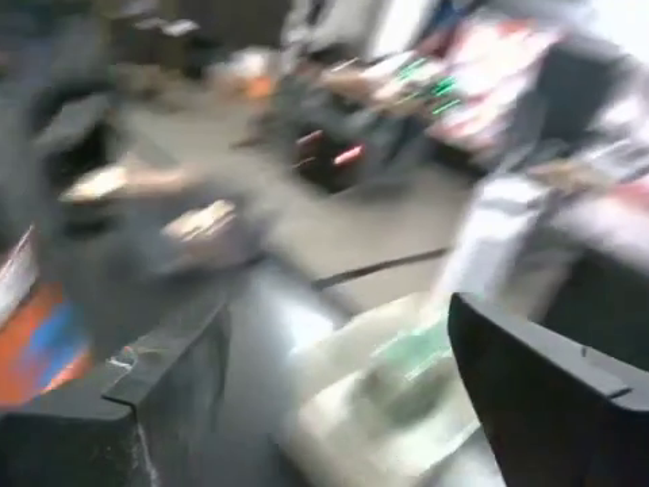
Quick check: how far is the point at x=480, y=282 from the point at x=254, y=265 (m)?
about 1.07 m

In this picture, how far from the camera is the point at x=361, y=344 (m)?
about 0.47 m

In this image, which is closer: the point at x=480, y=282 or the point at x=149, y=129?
the point at x=480, y=282

